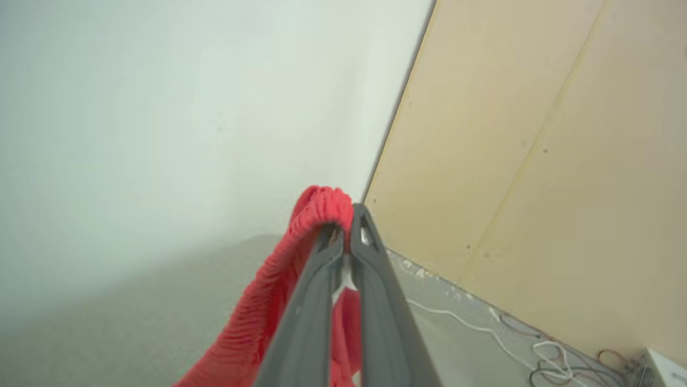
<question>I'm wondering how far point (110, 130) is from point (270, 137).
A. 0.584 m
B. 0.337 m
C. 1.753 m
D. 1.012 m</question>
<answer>B</answer>
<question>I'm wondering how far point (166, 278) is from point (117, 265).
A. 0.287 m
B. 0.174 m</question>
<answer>B</answer>
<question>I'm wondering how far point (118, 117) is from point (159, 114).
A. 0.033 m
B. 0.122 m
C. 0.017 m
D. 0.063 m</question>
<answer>D</answer>
